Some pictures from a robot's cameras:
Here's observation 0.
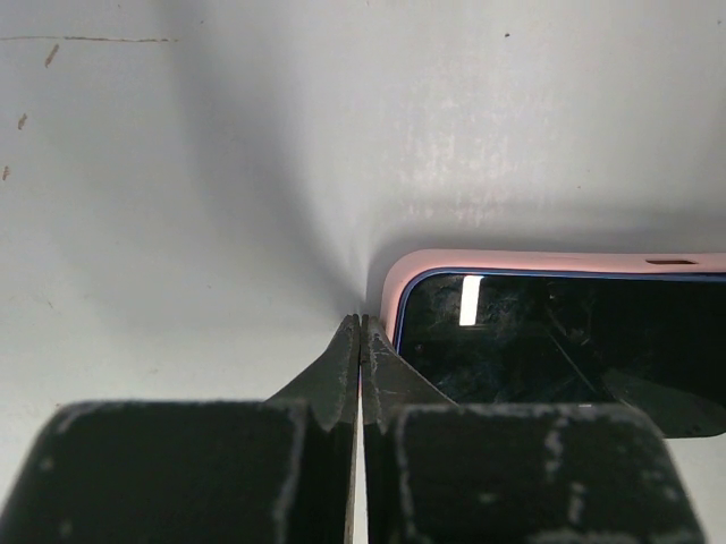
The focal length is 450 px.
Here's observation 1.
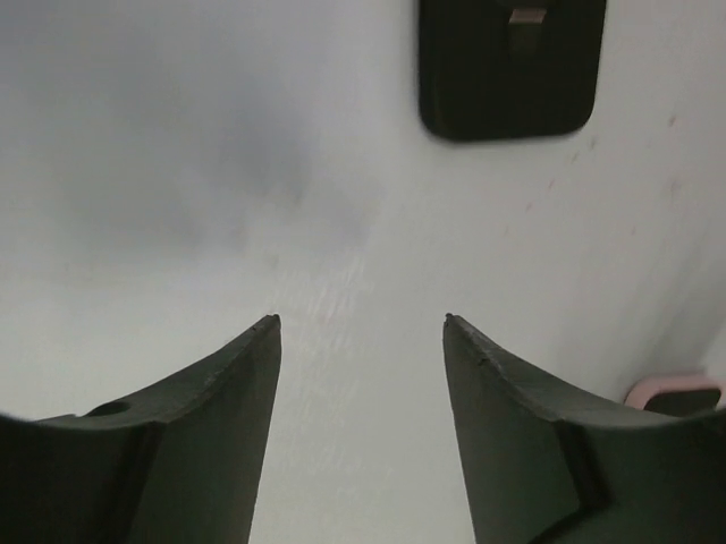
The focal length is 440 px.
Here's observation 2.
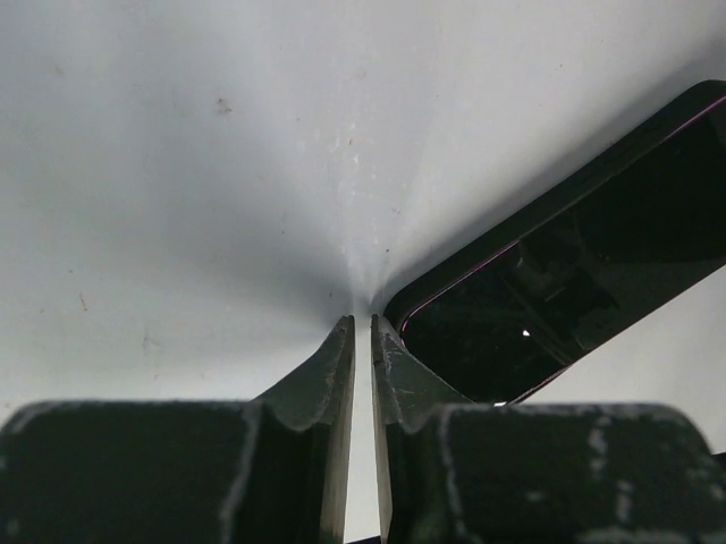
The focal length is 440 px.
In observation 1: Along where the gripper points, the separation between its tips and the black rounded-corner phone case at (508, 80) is 0.08 m.
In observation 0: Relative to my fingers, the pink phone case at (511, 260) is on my right.
